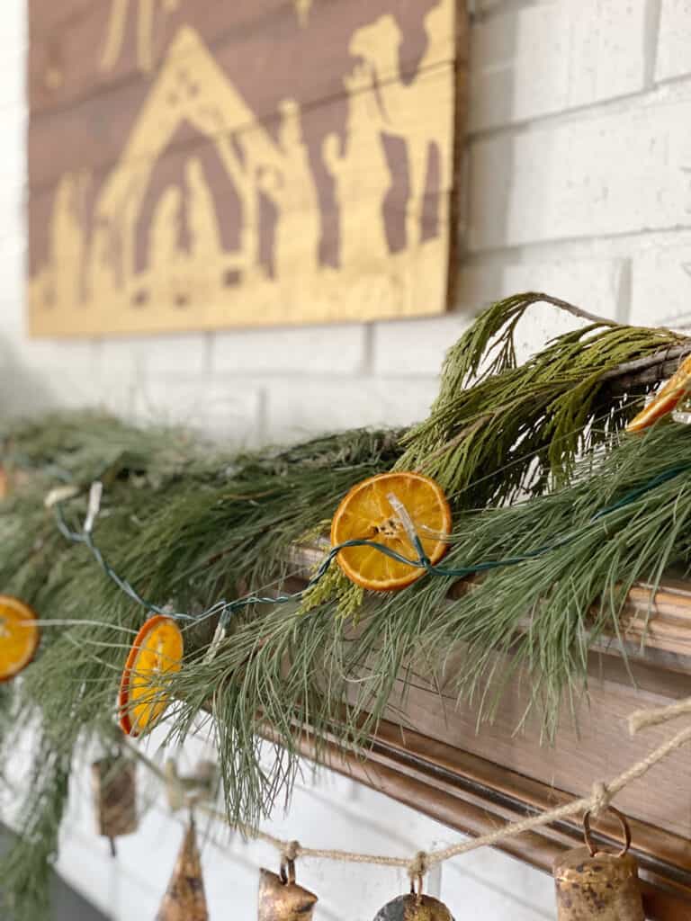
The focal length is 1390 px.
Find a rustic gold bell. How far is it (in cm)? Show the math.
Position in the image: (114, 797)
Endpoints: (112, 758), (112, 844)
Size in the image = 844 - 758 = 86 px
True size ~ 6.4 cm
Depth = focal length * true size / size in the image = 1390 * 6.4 / 86 = 103.4 cm
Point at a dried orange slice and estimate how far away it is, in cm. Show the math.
Position in the image: (390, 528)
Endpoints: (345, 574), (434, 482)
Size in the image = sqrt((434 - 345)**2 + (574 - 482)**2) = 128 px
True size ~ 6.4 cm
Depth = focal length * true size / size in the image = 1390 * 6.4 / 128 = 69.5 cm
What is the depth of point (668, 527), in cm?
64.6
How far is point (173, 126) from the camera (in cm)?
129.8
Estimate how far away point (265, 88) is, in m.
1.16
